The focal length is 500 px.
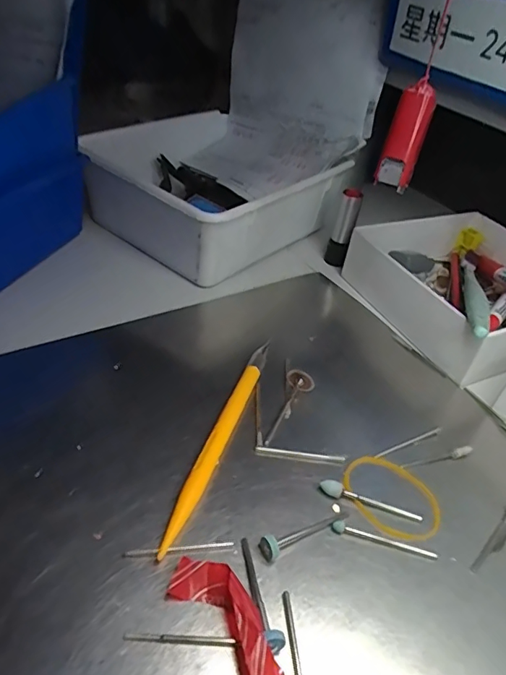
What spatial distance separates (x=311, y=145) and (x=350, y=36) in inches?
3.28

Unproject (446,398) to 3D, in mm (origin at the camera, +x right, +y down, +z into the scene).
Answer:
(121, 38, 310)

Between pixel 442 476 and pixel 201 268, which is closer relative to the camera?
pixel 442 476

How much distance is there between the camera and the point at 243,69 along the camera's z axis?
0.449 m

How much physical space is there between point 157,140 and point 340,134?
5.99 inches

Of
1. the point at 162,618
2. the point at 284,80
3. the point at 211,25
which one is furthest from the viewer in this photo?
the point at 211,25

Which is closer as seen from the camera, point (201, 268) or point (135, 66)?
point (201, 268)

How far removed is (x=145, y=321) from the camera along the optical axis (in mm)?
318

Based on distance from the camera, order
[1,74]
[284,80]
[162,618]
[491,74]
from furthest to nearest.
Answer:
[284,80] > [1,74] > [491,74] > [162,618]

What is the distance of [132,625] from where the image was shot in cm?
17.7

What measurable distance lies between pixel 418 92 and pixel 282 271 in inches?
7.72

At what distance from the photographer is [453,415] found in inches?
12.18

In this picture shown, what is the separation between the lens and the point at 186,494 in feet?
0.698

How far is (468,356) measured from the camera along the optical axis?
29.1 centimetres

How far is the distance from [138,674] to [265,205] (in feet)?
0.871

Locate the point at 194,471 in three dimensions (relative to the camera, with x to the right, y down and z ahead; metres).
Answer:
(-0.026, 0.060, 0.221)

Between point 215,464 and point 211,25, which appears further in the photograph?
point 211,25

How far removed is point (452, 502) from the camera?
0.300m

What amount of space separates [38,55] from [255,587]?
0.348m

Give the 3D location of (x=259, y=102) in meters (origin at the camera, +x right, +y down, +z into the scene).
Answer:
(0.006, -0.212, 0.448)

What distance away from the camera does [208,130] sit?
1.516 feet

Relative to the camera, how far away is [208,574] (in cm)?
19.0

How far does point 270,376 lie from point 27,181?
173 millimetres
